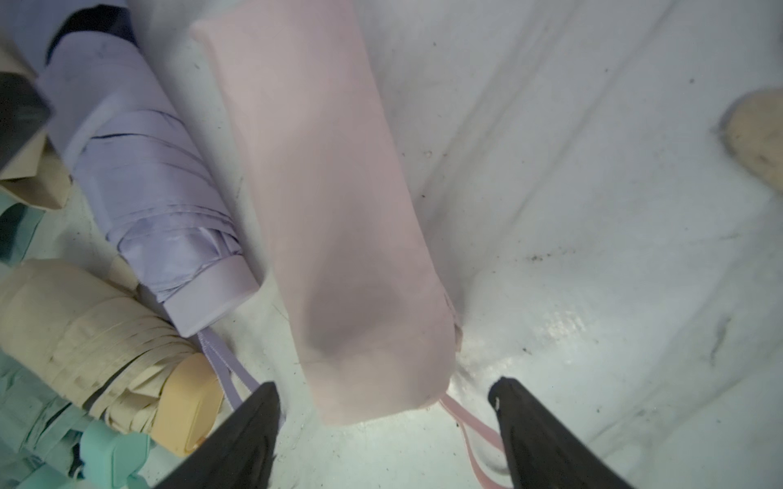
**Question for the scene: gripper goes 0.05 metres ahead in its facing direction — is the lavender umbrella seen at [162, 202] still beyond it?**
yes

**In this wrist-cam shot, should you move up or down to point straight at the lavender umbrella?**
up

**How far do I need to slide sideways to line up with the lavender umbrella (m)?**
0.116 metres left

